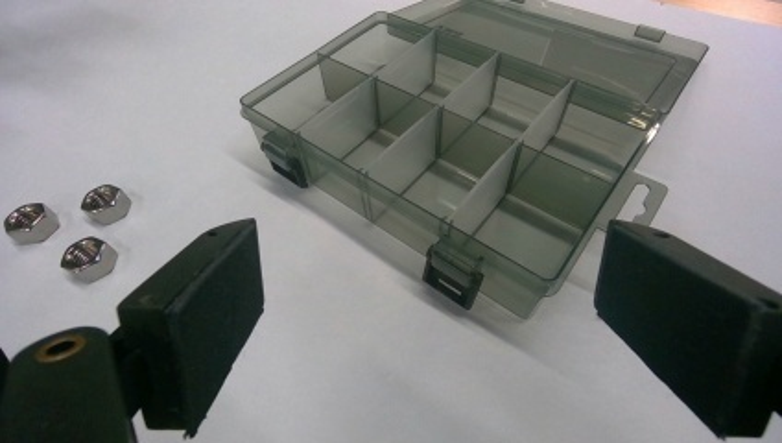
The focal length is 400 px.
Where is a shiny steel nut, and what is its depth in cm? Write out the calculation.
Location: (107, 202)
Opposite edges: (98, 189), (114, 220)
Size in pixels = √((114 - 98)² + (220 - 189)²) = 35 px
True size ≈ 2.0 cm
Depth = focal length × true size / size in pixels = 400 × 2.0 / 35 = 22.9 cm
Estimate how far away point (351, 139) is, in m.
0.252
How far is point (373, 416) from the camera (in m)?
0.166
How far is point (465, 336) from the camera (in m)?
0.185
